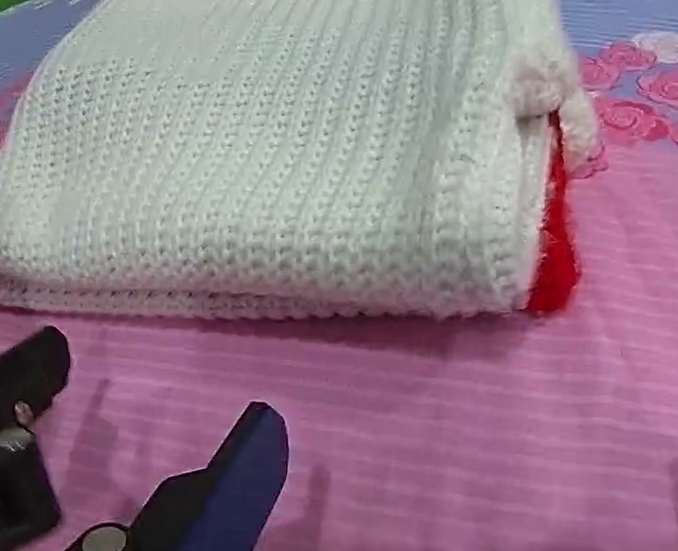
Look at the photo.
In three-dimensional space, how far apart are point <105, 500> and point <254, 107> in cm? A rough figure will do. Roughly 13 centimetres in a straight line.
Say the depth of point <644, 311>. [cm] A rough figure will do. I'd say 17 centimetres.
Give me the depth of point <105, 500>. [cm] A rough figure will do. It's 16 centimetres away.
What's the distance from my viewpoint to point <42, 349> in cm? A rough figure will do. 17 centimetres, roughly.
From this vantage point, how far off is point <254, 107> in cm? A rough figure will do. It's about 20 centimetres away.
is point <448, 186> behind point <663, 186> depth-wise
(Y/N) N.
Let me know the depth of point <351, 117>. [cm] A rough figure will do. Roughly 18 centimetres from the viewpoint.
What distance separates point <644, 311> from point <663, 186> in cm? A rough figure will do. roughly 6 centimetres
